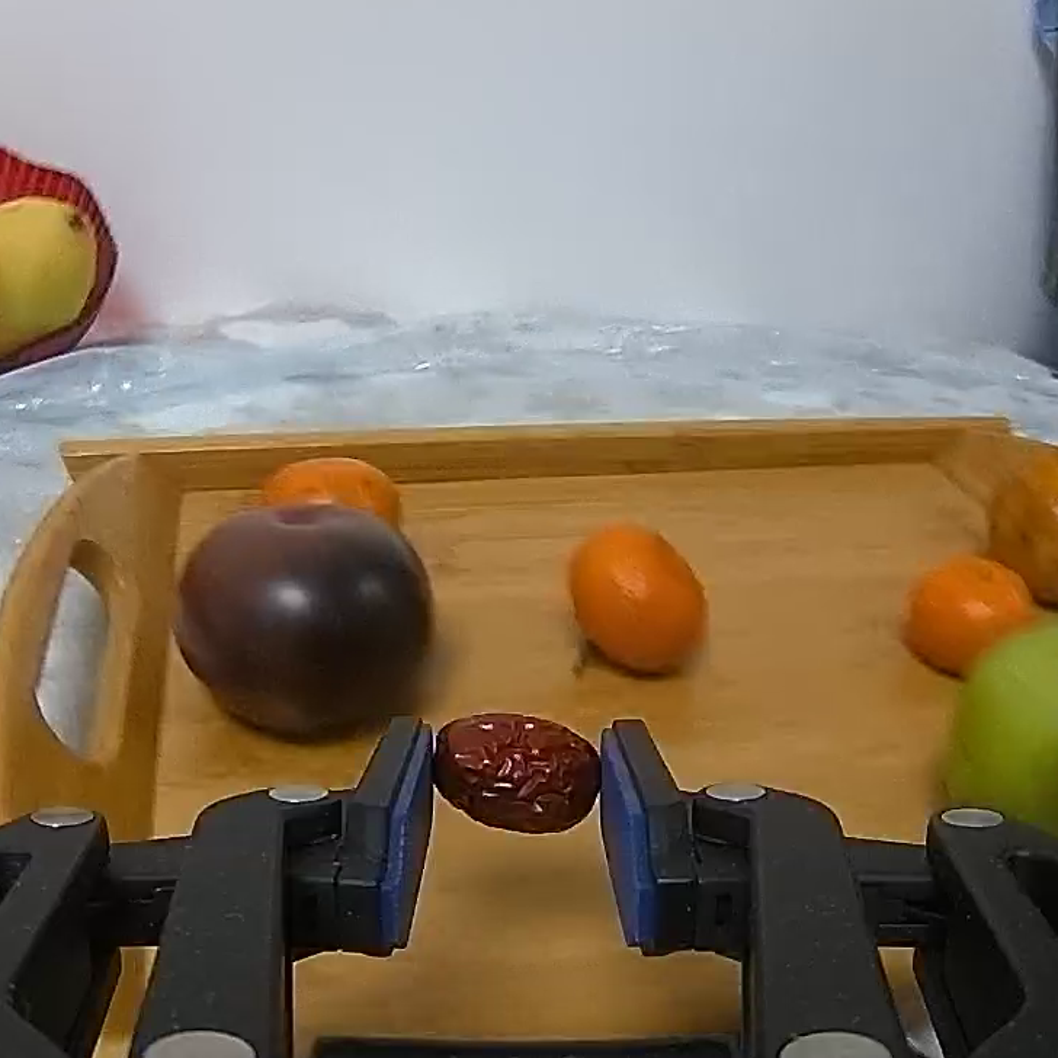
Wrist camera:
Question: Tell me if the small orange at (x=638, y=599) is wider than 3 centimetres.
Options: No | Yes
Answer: Yes

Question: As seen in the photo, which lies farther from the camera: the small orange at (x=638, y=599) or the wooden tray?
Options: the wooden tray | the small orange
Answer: the wooden tray

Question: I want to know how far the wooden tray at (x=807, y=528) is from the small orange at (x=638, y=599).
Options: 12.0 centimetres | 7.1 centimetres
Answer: 12.0 centimetres

